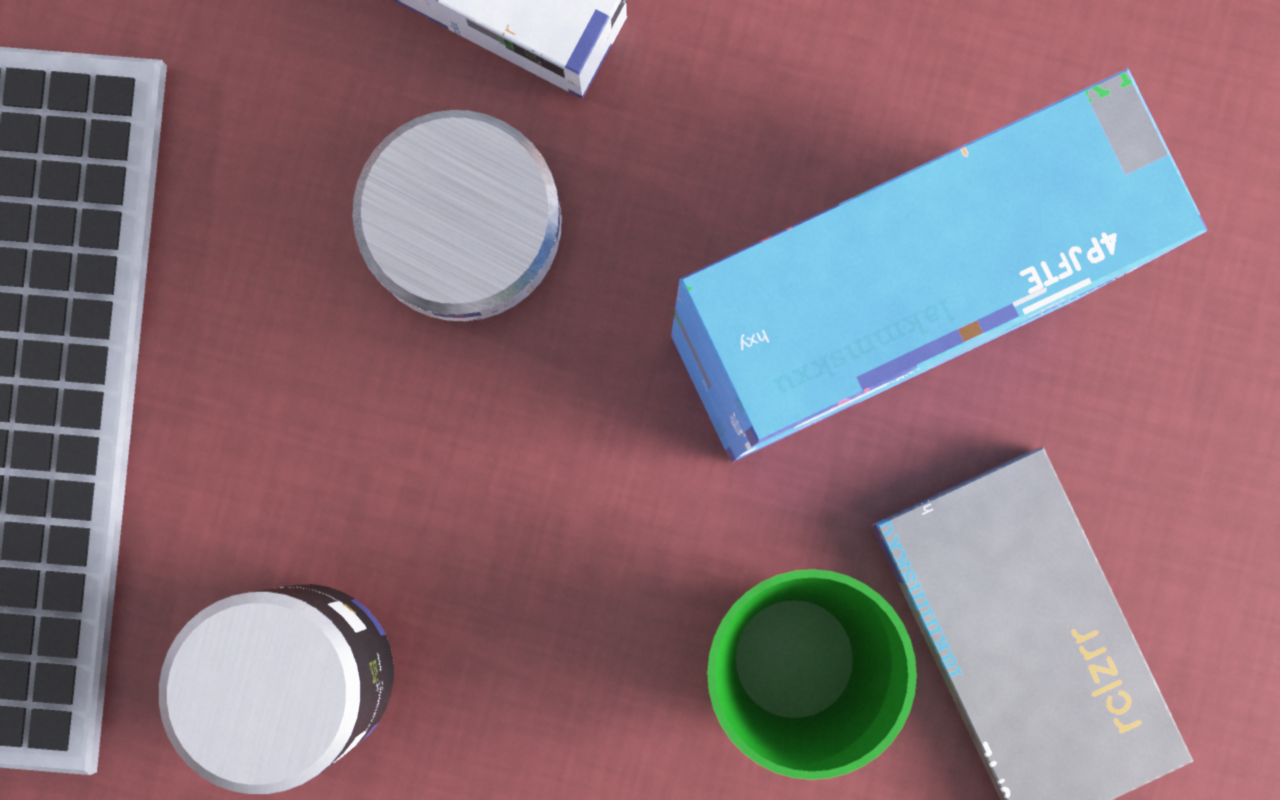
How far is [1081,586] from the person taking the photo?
81.6 centimetres

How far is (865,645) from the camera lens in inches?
31.69

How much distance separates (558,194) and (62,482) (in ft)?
0.787

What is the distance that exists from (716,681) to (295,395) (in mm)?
228

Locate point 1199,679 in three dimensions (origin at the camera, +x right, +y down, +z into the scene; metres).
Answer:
(0.236, 0.118, 0.834)

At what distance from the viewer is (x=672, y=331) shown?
0.819 m

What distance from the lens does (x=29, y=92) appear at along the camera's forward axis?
83.4cm

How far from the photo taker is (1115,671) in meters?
0.814

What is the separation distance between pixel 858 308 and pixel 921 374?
202mm

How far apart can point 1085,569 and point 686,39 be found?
0.920ft

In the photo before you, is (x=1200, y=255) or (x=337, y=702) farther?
(x=1200, y=255)

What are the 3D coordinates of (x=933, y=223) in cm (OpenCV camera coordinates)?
(9.6, -5.8, 64.9)

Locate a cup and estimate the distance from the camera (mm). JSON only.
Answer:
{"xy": [812, 674], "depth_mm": 830}

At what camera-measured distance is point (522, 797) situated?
0.831 metres

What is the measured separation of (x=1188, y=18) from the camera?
0.852 m

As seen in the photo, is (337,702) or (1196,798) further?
(1196,798)

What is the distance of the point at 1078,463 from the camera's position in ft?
2.755

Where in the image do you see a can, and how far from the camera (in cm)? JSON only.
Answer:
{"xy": [457, 215], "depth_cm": 81.2}
